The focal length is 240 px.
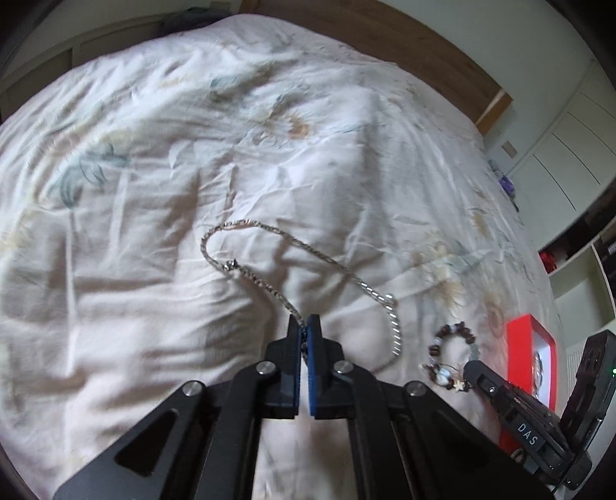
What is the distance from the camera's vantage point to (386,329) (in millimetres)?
164

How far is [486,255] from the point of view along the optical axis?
286mm

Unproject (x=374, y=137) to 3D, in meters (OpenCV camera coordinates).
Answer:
(0.101, -0.178, 0.304)

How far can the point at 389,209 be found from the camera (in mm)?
237

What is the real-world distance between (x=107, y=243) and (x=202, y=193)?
3.08 inches

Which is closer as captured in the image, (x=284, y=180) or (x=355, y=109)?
(x=284, y=180)

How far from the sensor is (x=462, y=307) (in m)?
0.198

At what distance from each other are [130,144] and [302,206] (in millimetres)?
158

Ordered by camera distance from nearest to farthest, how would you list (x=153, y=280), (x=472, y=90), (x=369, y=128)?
(x=153, y=280)
(x=369, y=128)
(x=472, y=90)

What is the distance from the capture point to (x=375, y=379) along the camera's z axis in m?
0.071

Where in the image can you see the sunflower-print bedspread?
(154,192)

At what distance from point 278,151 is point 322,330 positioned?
177mm

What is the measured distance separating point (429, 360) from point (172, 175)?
0.255m

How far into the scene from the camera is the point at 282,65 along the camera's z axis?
43.0cm

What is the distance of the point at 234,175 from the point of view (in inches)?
7.03

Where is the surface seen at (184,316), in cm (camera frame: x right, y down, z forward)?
(-6.2, 3.0, 10.8)

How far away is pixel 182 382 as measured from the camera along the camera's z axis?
90 millimetres

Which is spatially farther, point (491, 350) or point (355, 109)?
point (355, 109)
